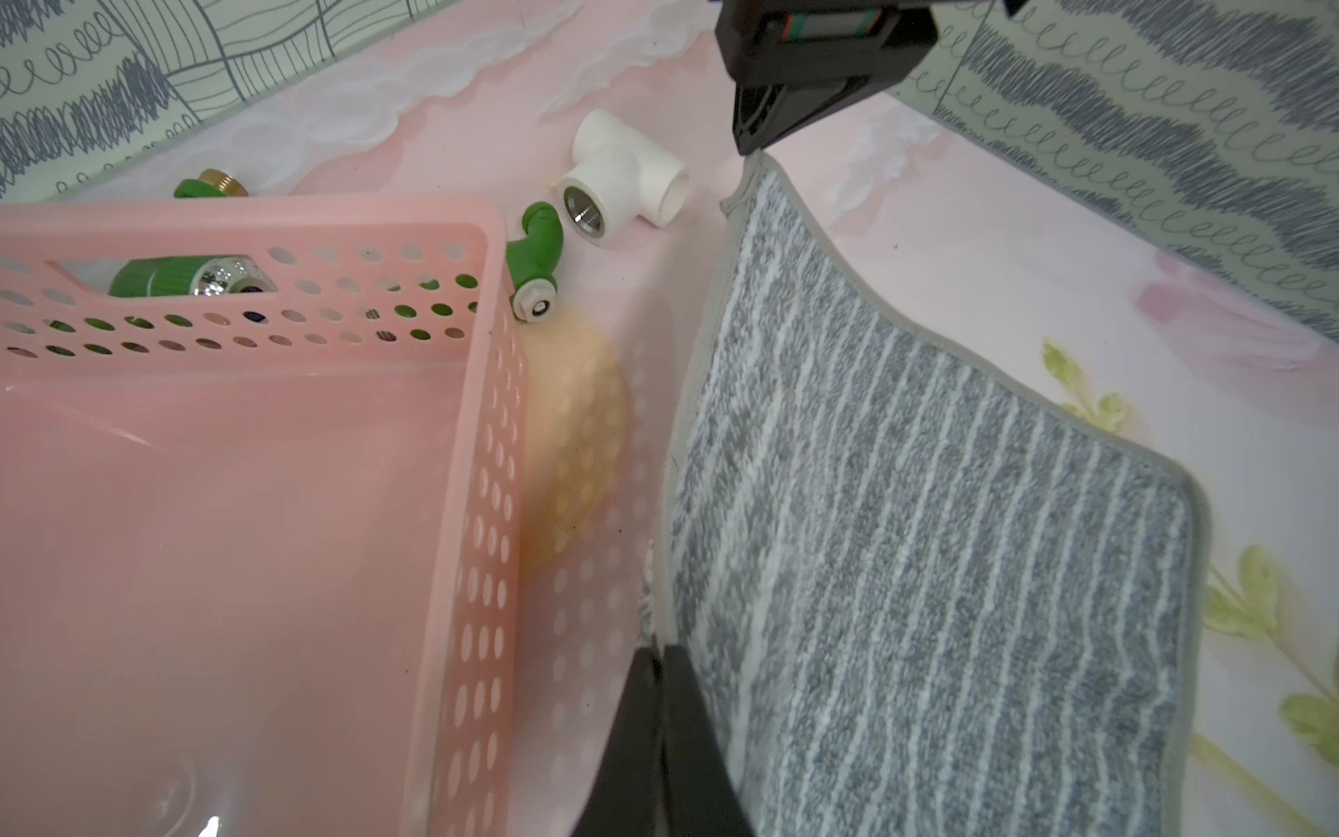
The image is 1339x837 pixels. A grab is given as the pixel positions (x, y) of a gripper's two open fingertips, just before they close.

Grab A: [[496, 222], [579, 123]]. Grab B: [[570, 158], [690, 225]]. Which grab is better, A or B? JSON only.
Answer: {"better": "B", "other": "misses"}

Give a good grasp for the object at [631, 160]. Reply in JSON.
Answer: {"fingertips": [[554, 199], [698, 209]]}

